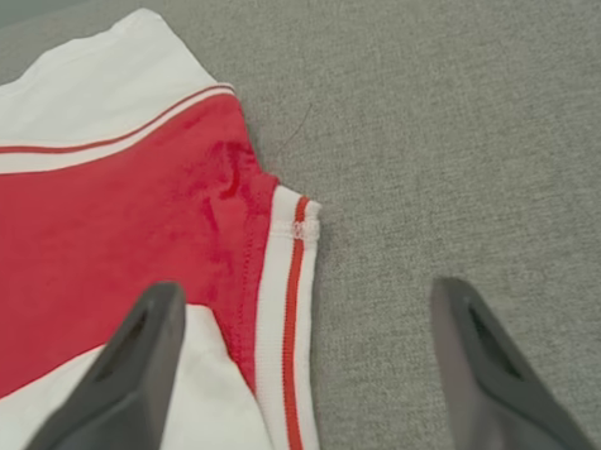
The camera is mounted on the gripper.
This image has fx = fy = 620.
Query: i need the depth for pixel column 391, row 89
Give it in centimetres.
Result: About 24.1 cm.
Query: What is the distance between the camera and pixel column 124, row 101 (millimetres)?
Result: About 276 mm.
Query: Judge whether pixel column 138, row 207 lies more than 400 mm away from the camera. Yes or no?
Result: No.
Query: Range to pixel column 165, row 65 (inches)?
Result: About 11.4 in.
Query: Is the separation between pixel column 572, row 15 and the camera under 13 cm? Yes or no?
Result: No.
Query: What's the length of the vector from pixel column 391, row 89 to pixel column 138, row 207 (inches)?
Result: About 4.2 in.
